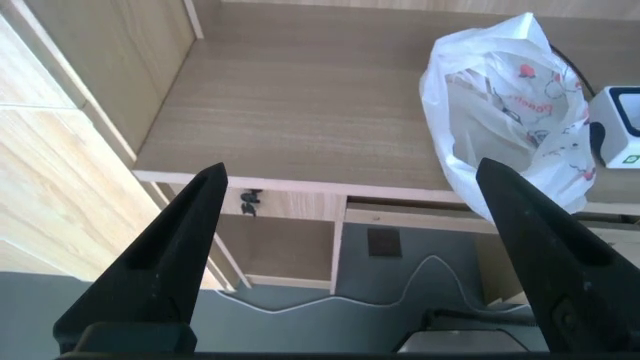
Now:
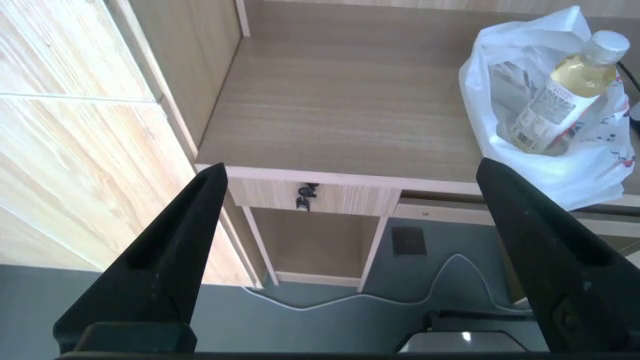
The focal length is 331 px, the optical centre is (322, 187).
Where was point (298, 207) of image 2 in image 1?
[244, 212]
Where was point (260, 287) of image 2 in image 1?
[232, 290]
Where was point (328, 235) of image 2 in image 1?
[300, 237]
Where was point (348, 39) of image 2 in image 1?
[304, 40]
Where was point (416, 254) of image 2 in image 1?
[391, 256]
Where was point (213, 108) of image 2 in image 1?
[157, 112]
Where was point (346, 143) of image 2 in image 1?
[289, 148]
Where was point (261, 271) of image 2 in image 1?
[232, 274]
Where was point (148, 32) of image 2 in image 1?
[58, 36]
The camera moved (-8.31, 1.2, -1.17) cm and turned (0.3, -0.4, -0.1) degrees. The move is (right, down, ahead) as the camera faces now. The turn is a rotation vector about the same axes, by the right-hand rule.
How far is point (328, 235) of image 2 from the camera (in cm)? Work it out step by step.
In image 1: (300, 237)
Lens distortion: small
With the camera's turn undone = (300, 237) rotated by (-0.3, 0.4, 0.1) degrees = (302, 239)
Disparity in x = 302 − 328 = -26 px
Pixels from centre = 302 − 322 = -20 px
Depth = (focal length × move right − pixels from centre × move ahead) / disparity = (331 × (-8.31) − (-20) × (-1.17)) / (-26) = (-2750.61 − 23.4) / (-26) = -2774.01 / (-26) = 106.7 cm
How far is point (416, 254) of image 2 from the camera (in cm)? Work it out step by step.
In image 1: (391, 256)
Lens distortion: small
With the camera's turn undone = (391, 256) rotated by (-0.3, 0.4, 0.1) degrees = (393, 258)
Disparity in x = 393 − 416 = -23 px
Pixels from centre = 393 − 322 = 71 px
Depth = (focal length × move right − pixels from centre × move ahead) / disparity = (331 × (-8.31) − 71 × (-1.17)) / (-23) = (-2750.61 − (-83.07)) / (-23) = -2667.54 / (-23) = 116.0 cm
